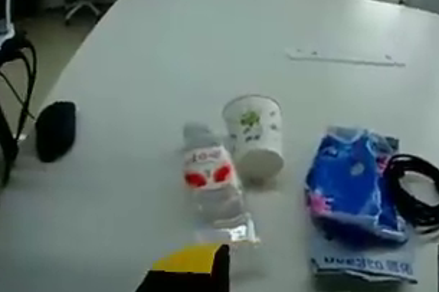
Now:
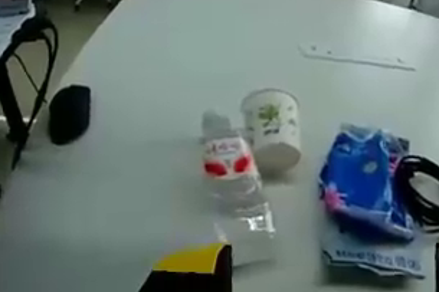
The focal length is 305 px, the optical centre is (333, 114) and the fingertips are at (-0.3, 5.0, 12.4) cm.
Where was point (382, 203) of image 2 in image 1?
[370, 206]
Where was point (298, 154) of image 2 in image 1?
[281, 160]
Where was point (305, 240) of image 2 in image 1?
[292, 248]
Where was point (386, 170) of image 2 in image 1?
[374, 171]
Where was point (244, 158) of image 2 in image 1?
[225, 167]
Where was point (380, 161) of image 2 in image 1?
[367, 163]
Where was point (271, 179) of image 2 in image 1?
[254, 186]
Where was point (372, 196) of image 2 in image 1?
[360, 199]
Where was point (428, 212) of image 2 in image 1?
[420, 212]
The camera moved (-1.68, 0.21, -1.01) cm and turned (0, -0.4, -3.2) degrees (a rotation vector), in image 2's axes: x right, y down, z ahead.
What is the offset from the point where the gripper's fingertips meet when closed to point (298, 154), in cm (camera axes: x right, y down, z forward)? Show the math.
Same point in image 1: (281, 160)
Lens distortion: small
Without the rotation = (281, 160) rotated by (0, 0.4, 3.2) degrees = (281, 157)
Parallax in x = 281 - 298 = -17 px
Pixels from centre = 281 - 333 = -52 px
Depth = (focal length · move right - pixels from centre · move ahead) / parallax = (305 · (-1.68) - (-52) · (-1.01)) / (-17) = (-512.4 - 52.52) / (-17) = -564.92 / (-17) = 33.2 cm
Right of the camera = (x - centre x) · depth / focal length = (298 - 333) · 33.2 / 305 = -3.8 cm
Down from the camera = (y - centre y) · depth / focal length = (154 - 114) · 33.2 / 305 = 4.4 cm
From the fingertips = (right, down, depth) - fingertips = (-3.8, 4.4, 33.2) - (-0.3, 5.0, 12.4) = (-3.5, -0.6, 20.8) cm
Is that point where the fingertips would close? no
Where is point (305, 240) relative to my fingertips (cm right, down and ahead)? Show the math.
Same point in image 1: (292, 248)
Lens distortion: too large to triangulate
Depth by eye ≈ 28.0 cm
Right of the camera ≈ -2.8 cm
Down from the camera ≈ 12.4 cm
From the fingertips = (right, down, depth) - fingertips = (-2.8, 12.4, 28.0) - (-0.3, 5.0, 12.4) = (-2.5, 7.4, 15.6) cm
Is that point where the fingertips would close? no
